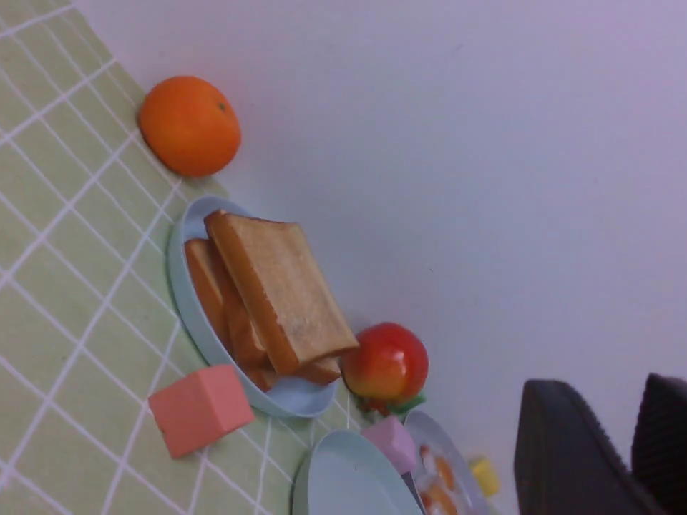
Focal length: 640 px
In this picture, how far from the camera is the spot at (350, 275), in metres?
Approximately 0.624 metres.
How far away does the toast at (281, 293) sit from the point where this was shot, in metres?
Approximately 0.440 metres.
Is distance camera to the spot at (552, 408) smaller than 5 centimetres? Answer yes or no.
No.
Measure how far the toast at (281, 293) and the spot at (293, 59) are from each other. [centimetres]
Approximately 20.6 centimetres.
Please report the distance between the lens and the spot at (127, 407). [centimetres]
Approximately 32.5 centimetres.
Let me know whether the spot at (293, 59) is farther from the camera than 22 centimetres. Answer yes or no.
Yes.
